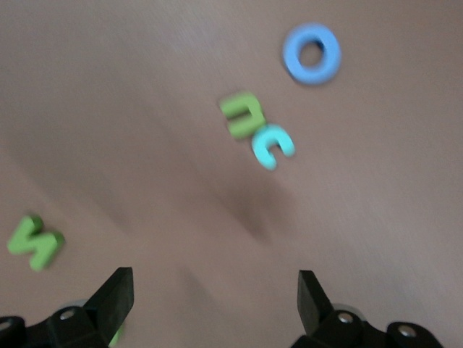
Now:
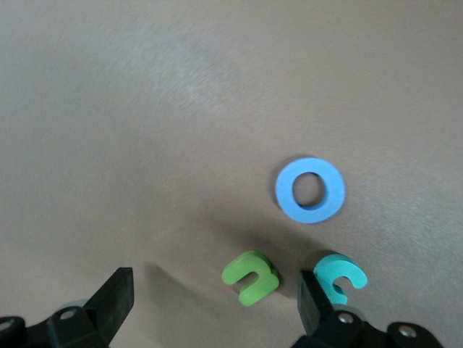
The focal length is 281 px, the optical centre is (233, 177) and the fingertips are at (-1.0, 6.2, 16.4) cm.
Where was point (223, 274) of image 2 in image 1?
[223, 104]
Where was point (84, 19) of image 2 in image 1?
out of view
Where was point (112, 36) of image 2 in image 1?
out of view
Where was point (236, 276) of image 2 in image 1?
[233, 108]
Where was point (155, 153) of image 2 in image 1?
out of view
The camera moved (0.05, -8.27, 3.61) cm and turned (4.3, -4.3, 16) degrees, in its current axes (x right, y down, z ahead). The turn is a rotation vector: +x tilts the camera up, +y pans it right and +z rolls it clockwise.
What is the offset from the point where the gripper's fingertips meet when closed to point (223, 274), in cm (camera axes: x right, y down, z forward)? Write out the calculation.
In image 1: (223, 104)
Lens distortion: small
Without the rotation = (223, 104) rotated by (-4.3, 4.3, -16) degrees = (227, 129)
Parallax in y = 129 - 274 = -145 px
Pixels from centre = 129 - 177 = -48 px
Depth = (focal length · move down - pixels from centre · move ahead) / parallax = (281 · (-8.27) - (-48) · 3.61) / (-145) = (-2323.87 - (-173.28)) / (-145) = -2150.59 / (-145) = 14.8 cm
Right of the camera = (x - centre x) · depth / focal length = (223 - 233) · 14.8 / 281 = -0.5 cm
Down from the camera = (y - centre y) · depth / focal length = (274 - 177) · 14.8 / 281 = 5.1 cm
Offset = (right, down, depth) - fingertips = (-0.5, 5.1, 14.8) - (-1.0, 6.2, 16.4) = (0.5, -1.1, -1.6) cm
Between the fingers? maybe
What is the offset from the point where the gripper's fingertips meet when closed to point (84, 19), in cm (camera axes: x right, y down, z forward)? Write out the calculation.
In image 1: out of view, so can't triangulate
Depth ≈ 15.1 cm
Right of the camera = (x - centre x) · depth / focal length = (84 - 233) · 15.1 / 281 = -8.0 cm
Down from the camera = (y - centre y) · depth / focal length = (19 - 177) · 15.1 / 281 = -8.5 cm
Offset = (right, down, depth) - fingertips = (-8.0, -8.5, 15.1) - (-1.0, 6.2, 16.4) = (-7.0, -14.7, -1.3) cm
Between the fingers? no
